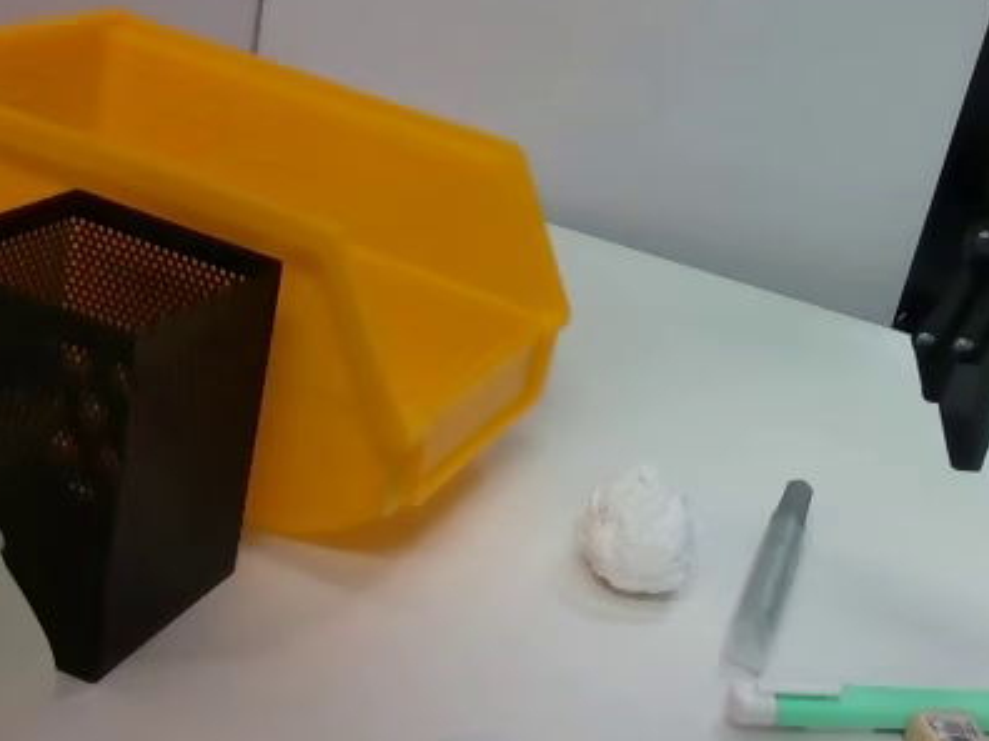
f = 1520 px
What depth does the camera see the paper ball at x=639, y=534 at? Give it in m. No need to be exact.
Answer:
0.52 m or so.
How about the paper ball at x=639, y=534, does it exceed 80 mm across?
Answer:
No
